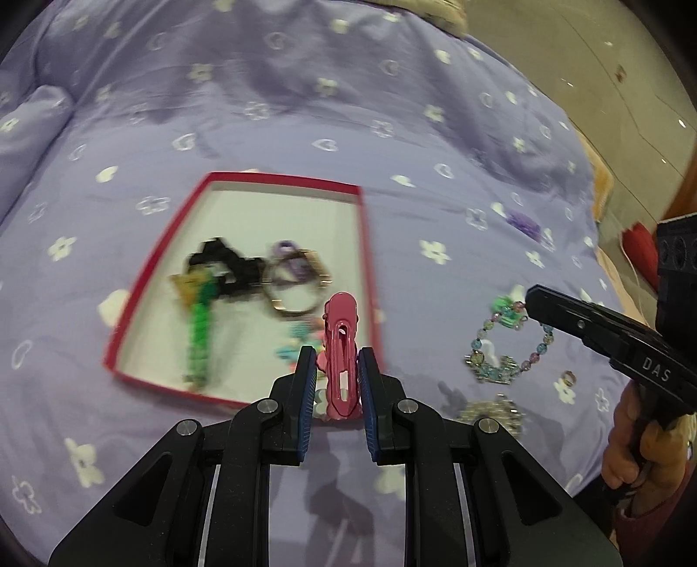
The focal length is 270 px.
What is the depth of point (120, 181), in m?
0.280
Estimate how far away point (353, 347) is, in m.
0.121
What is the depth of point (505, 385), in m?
0.221
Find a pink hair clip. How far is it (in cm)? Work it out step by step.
Location: (341, 349)
Edge pixels: (335, 293), (340, 420)
Size in pixels = √((340 − 335)² + (420 − 293)²) = 127 px
Real size ≈ 6.0 cm
Depth = focal length × real size ÷ size in pixels = 270 × 6.0 ÷ 127 = 12.8 cm
